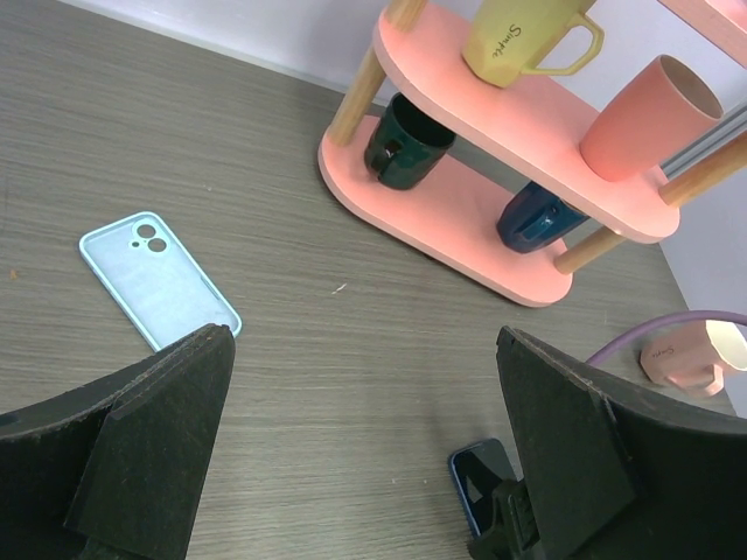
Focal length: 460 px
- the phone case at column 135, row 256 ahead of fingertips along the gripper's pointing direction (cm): 20.5
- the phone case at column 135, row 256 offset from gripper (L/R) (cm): left by 21.3
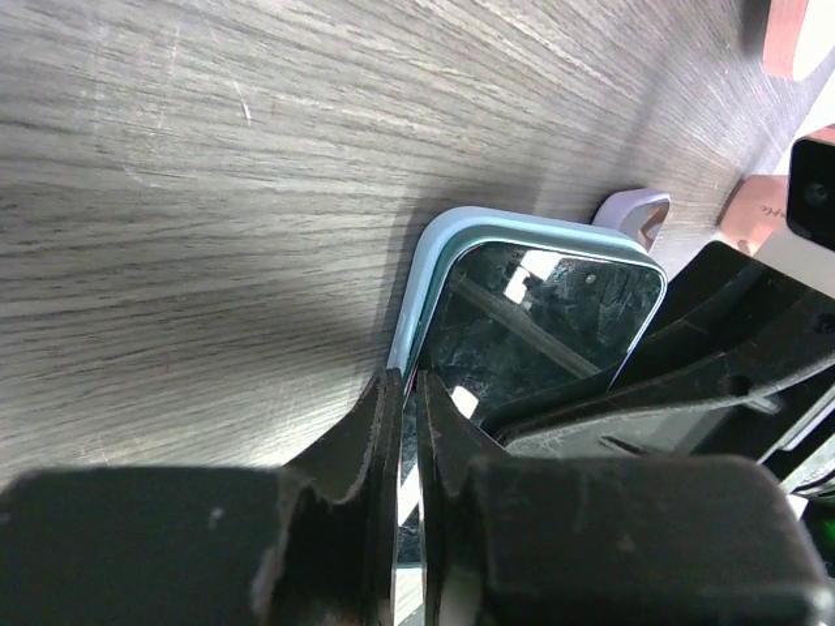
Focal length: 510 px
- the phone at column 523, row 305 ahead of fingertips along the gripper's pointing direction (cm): 1.2
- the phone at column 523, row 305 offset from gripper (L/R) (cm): right by 3.3
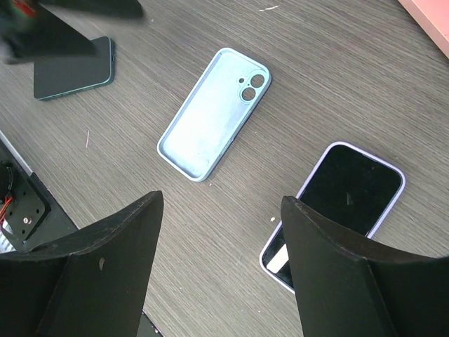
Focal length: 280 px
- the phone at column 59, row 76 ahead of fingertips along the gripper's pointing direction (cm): 28.1
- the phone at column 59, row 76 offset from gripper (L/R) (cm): left by 24.5
